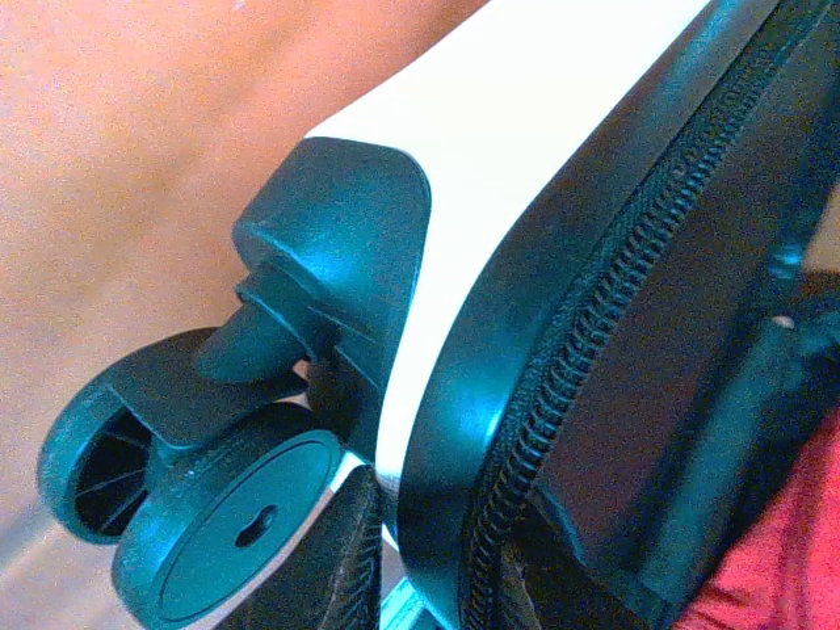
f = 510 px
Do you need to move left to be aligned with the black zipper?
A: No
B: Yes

A

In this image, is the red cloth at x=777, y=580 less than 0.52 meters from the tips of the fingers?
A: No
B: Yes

B

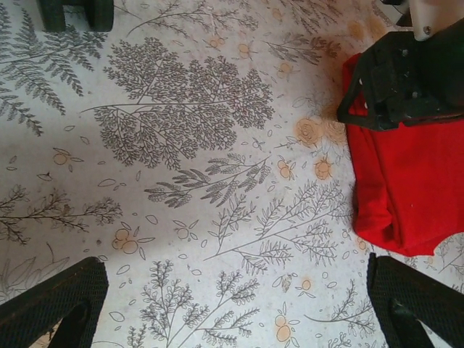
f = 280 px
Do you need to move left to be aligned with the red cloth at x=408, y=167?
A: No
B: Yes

A

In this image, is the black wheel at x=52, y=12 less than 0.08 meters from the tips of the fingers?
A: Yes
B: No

B

